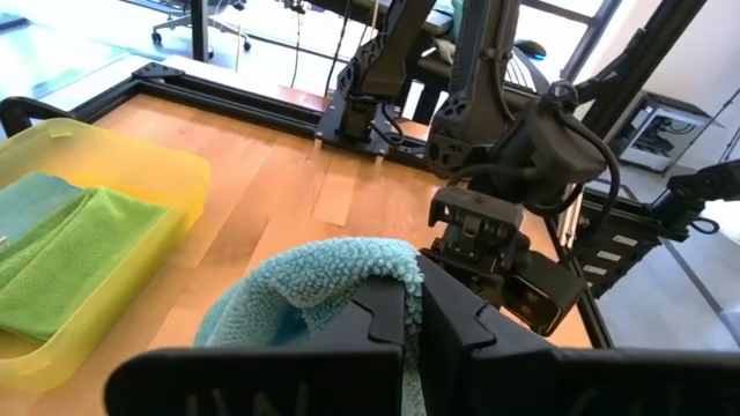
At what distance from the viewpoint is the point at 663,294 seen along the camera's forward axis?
1858 millimetres

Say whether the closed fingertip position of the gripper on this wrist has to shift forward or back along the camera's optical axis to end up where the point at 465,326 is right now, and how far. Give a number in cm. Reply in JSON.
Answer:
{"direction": "back", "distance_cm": 4.4}

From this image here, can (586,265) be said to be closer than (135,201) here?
No

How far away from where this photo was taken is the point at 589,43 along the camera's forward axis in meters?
2.865

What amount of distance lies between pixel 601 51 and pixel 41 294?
3458mm

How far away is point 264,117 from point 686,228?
78.0 cm

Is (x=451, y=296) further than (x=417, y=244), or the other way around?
(x=417, y=244)

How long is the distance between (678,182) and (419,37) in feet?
2.051

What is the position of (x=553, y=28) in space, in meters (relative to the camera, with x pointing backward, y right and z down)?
(-2.932, 1.423, -1.453)

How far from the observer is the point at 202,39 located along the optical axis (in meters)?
2.084

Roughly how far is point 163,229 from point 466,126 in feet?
1.050

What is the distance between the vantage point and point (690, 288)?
6.428 ft

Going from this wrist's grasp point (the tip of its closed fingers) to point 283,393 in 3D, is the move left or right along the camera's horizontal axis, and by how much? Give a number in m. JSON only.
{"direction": "left", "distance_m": 0.019}

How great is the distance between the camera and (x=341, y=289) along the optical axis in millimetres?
94

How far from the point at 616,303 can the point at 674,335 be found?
25.9cm

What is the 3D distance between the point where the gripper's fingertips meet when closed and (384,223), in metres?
0.426

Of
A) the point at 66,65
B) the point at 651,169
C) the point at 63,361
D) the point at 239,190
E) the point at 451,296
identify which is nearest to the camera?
the point at 451,296

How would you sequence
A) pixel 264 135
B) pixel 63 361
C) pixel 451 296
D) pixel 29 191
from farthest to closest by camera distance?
pixel 264 135
pixel 29 191
pixel 63 361
pixel 451 296

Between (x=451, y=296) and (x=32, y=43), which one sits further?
(x=32, y=43)

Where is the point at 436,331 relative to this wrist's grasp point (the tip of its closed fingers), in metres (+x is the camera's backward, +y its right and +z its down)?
(0.037, 0.002, 0.004)

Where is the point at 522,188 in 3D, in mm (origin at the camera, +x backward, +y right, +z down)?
(-307, 122, -19)

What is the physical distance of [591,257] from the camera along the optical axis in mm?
717

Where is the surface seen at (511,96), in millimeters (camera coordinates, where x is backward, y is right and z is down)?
(-869, 322, -269)

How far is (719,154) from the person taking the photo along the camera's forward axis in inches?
110.29

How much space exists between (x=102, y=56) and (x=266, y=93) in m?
2.448

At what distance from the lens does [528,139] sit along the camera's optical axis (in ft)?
0.975

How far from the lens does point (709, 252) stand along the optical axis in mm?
2294
